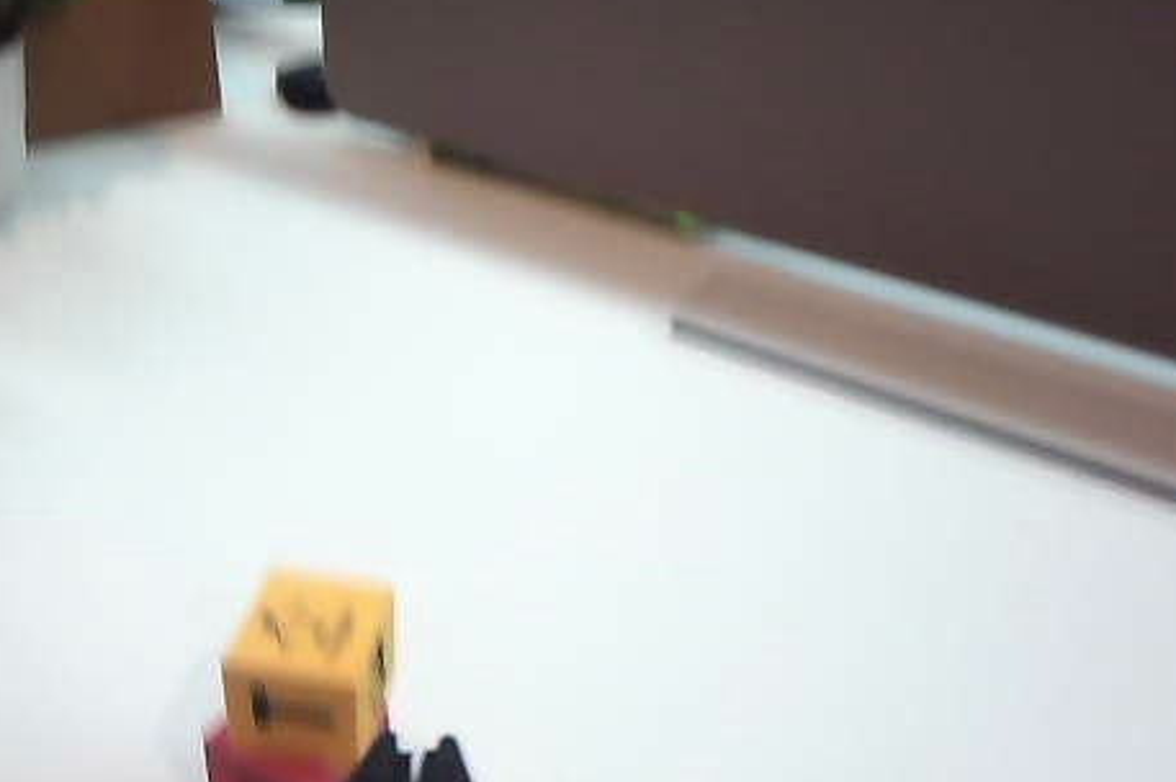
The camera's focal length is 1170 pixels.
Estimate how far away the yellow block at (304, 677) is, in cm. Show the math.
Actual span ≈ 6.2 cm
Edges: (291, 753), (323, 578)
Span in pixels = √((323 − 291)² + (753 − 578)²) = 178 px
Depth = focal length × actual span ÷ span in pixels = 1170 × 6.2 ÷ 178 = 40.8 cm
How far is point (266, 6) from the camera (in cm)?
138.4
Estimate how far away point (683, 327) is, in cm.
80.3
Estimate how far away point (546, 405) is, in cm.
71.8
